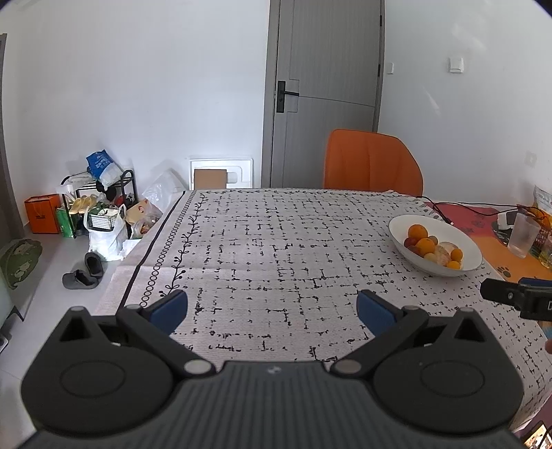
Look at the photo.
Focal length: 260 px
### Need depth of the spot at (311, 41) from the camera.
1.455 meters

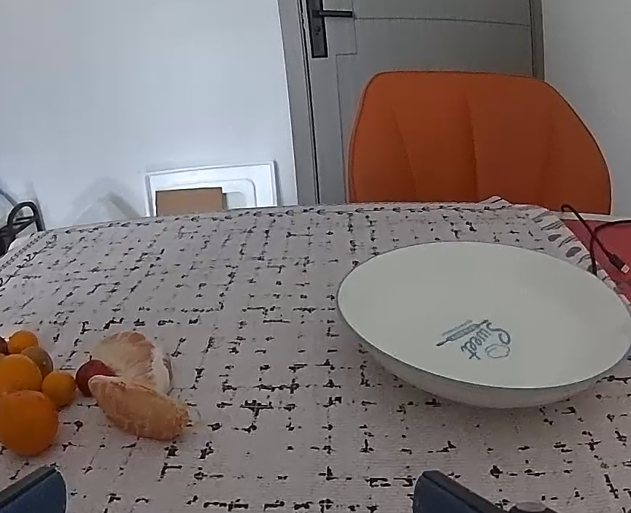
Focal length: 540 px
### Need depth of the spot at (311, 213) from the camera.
0.659 meters

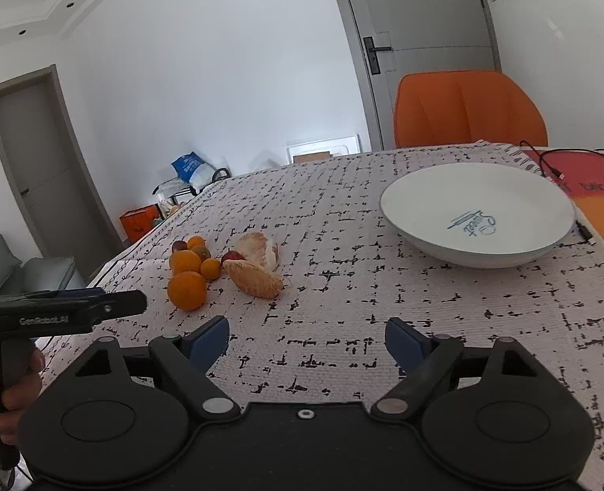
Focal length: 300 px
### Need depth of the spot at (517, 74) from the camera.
1.035 meters

